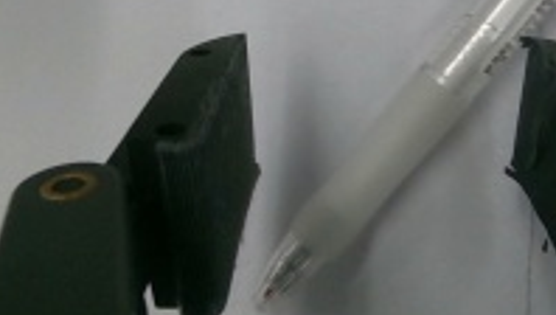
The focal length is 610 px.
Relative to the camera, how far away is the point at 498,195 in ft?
0.38

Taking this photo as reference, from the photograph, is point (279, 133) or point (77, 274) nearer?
point (77, 274)

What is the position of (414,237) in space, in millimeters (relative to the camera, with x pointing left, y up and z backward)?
(-27, -16, -118)

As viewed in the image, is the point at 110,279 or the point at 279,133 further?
the point at 279,133

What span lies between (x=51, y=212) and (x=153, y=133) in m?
0.01

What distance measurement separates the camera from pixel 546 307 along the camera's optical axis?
11.2 centimetres

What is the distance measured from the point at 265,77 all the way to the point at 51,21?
0.05 m

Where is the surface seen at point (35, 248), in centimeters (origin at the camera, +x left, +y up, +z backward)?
(2.5, -1.0, -6.7)

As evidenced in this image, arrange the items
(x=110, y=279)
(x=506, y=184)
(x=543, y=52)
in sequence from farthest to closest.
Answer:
(x=506, y=184)
(x=543, y=52)
(x=110, y=279)

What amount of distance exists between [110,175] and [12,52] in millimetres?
74

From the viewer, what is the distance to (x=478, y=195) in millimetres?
115

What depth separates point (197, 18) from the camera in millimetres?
128

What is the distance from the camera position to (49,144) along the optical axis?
5.34 inches

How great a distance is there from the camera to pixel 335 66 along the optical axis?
4.79 inches

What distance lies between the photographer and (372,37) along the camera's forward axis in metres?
0.12

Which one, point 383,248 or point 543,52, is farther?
point 383,248

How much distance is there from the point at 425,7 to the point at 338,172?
37 millimetres

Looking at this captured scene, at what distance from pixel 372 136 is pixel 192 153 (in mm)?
52

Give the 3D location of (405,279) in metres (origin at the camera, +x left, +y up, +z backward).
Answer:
(-0.025, -0.024, -0.118)

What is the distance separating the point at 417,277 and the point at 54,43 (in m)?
0.09

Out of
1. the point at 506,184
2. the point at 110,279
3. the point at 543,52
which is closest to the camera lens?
the point at 110,279

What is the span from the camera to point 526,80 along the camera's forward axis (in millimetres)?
99

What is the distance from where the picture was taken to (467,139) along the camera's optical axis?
116mm
